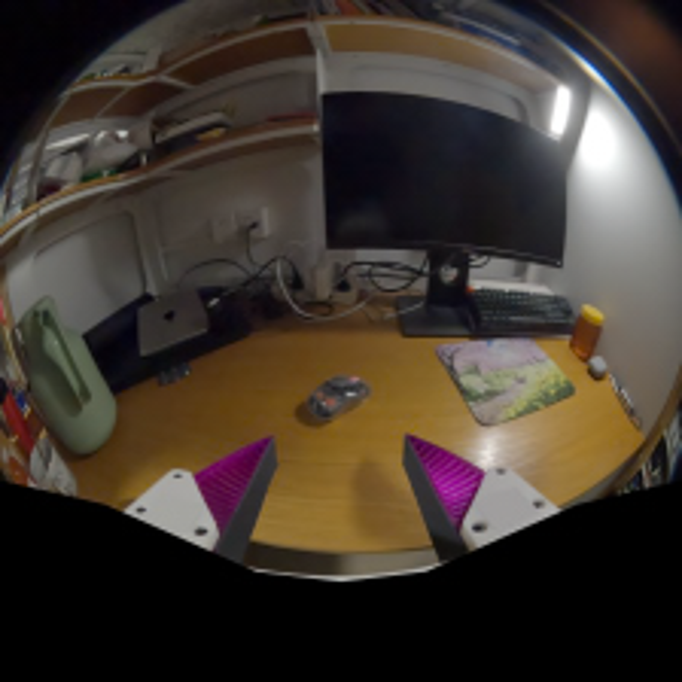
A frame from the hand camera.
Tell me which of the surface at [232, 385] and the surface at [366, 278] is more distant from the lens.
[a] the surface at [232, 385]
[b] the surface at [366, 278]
b
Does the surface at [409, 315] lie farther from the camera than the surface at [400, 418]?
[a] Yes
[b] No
a
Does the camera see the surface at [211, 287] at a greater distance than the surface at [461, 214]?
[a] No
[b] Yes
b
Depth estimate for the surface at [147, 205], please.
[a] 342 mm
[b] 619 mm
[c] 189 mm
b
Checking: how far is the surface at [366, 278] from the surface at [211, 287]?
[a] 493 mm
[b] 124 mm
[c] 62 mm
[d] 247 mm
a
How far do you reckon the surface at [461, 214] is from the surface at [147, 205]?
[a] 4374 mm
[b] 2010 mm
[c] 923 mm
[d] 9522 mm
c
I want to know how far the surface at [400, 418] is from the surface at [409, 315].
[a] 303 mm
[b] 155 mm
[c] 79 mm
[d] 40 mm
a
